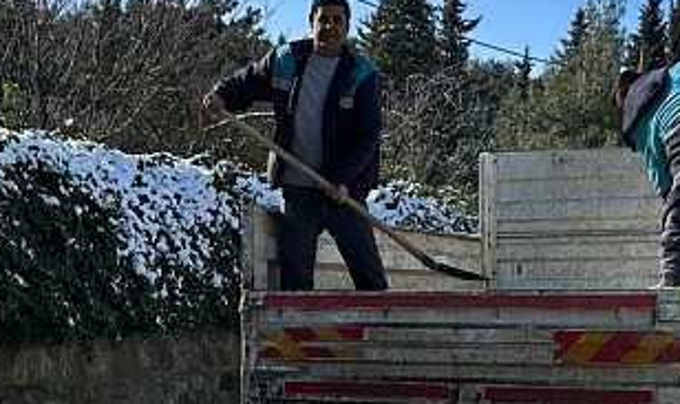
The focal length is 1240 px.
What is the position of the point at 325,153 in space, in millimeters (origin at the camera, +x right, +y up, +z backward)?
(-79, 271, -6985)

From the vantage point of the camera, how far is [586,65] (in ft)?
111

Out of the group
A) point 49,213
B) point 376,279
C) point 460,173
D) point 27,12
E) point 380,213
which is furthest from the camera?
point 460,173

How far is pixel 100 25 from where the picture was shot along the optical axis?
1860 cm

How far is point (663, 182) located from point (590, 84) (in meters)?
25.9

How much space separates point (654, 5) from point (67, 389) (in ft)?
155

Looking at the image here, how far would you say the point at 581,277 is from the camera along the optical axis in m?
8.45

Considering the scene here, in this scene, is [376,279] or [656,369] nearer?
[656,369]

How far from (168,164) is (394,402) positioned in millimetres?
6591

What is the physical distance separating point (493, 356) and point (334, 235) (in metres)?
1.72

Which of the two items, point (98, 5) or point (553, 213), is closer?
point (553, 213)

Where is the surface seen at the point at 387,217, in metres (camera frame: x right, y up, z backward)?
(0.55, -0.18, -14.24)

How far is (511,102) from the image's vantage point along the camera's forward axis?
127ft

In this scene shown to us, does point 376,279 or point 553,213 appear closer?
point 376,279

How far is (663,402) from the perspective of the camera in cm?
524

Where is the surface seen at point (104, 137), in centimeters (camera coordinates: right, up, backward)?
(-322, 87, -1719)

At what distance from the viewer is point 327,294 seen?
237 inches

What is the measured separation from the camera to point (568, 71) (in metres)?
34.2

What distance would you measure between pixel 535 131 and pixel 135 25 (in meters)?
17.2

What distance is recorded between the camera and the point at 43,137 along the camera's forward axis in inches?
412

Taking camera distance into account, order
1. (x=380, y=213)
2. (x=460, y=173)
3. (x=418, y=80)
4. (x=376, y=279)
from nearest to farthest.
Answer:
1. (x=376, y=279)
2. (x=380, y=213)
3. (x=460, y=173)
4. (x=418, y=80)

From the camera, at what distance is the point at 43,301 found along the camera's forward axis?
951 centimetres

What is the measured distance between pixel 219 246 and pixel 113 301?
1931mm
